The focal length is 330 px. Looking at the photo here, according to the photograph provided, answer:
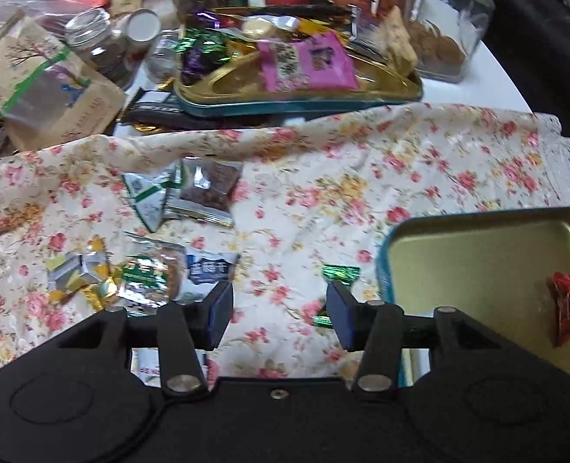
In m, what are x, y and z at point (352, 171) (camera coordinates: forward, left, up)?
(0.330, -0.071, 0.062)

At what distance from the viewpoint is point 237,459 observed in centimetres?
4.3

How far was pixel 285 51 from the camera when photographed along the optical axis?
31.2cm

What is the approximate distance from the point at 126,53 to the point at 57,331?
0.361 meters

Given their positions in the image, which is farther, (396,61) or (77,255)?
(396,61)

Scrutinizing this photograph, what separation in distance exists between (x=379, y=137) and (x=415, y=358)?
0.235m

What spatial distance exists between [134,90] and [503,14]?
99.1 centimetres

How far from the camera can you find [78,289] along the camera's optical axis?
273mm

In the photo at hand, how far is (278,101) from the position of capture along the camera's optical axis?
31.4cm

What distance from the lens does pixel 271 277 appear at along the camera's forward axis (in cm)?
28.5

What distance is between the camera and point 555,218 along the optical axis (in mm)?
300

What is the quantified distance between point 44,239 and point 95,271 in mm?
101

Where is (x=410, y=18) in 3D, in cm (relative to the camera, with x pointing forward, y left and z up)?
(34.1, -17.0, 28.1)

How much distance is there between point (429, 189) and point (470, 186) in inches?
2.32

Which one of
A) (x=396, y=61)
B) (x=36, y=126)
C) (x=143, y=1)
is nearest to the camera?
(x=36, y=126)

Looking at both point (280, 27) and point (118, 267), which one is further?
point (280, 27)

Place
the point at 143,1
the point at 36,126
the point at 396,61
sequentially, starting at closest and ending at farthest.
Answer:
the point at 36,126
the point at 396,61
the point at 143,1

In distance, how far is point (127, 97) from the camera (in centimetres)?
35.9

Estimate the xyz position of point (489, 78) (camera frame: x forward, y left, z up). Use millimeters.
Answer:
(421, -347, 251)

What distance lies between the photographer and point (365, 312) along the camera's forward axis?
0.334 feet

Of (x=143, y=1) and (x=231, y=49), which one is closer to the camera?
(x=231, y=49)

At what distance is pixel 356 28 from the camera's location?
345 mm

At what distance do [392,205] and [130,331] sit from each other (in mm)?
280
